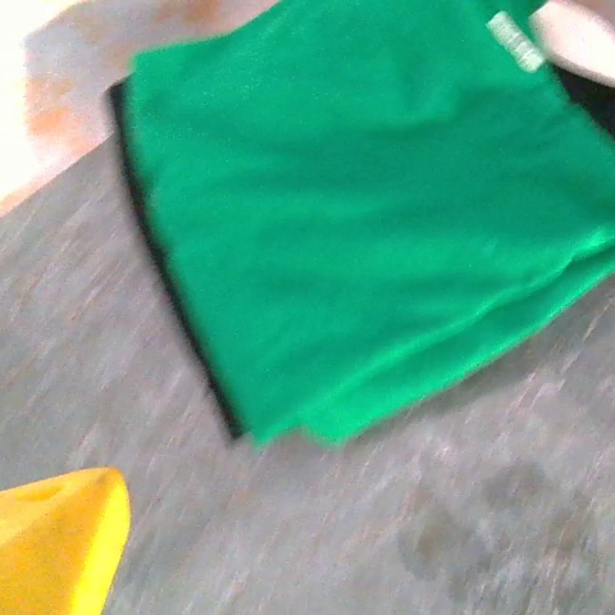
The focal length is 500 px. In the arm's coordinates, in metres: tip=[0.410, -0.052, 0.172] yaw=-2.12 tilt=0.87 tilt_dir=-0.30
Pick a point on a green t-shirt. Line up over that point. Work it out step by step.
Green t-shirt: at (381, 191)
Going straight down, the gripper lands at: (472, 498)
Error right in the image ≈ -0.022 m
Error up in the image ≈ 0.125 m
Image right, in the arm's axes = (cos(yaw), sin(yaw)) = (cos(-2.12), sin(-2.12)) = (-0.522, -0.853)
Image up, in the arm's axes = (-sin(yaw), cos(yaw)) = (0.853, -0.522)
Move = error right × image right + error up × image up = -0.022 × (-0.522, -0.853) + 0.125 × (0.853, -0.522) = (0.118, -0.046) m
New position = tip + move = (0.410, -0.052) + (0.118, -0.046) = (0.528, -0.098) m
Length of the move = √(0.118² + (-0.046)²) = 0.127 m
Already lined up (within 0.02 m)? 0.127 ≥ 0.02, so no
